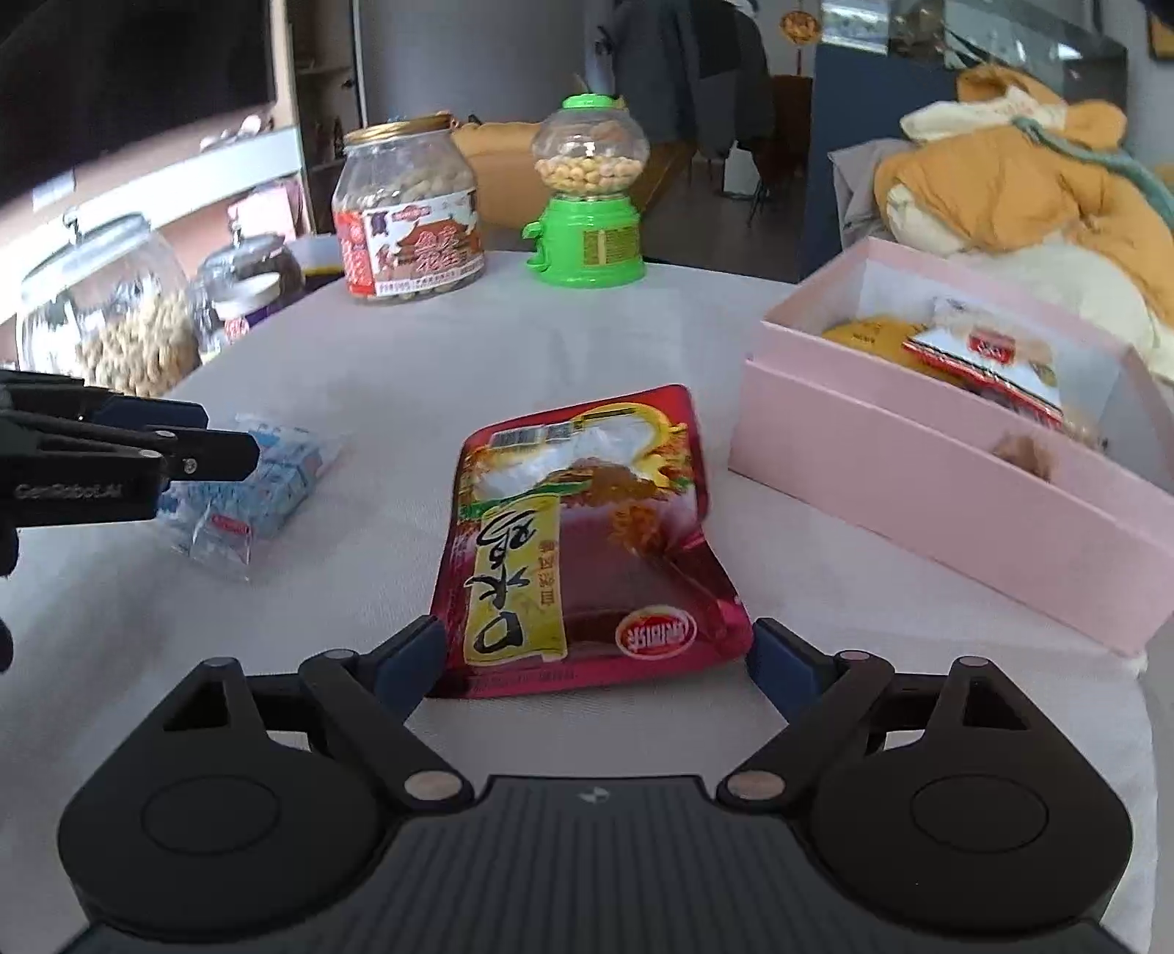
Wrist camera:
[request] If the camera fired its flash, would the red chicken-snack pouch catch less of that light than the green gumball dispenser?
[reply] no
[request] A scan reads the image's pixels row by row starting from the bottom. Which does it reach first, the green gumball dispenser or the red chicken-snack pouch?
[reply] the red chicken-snack pouch
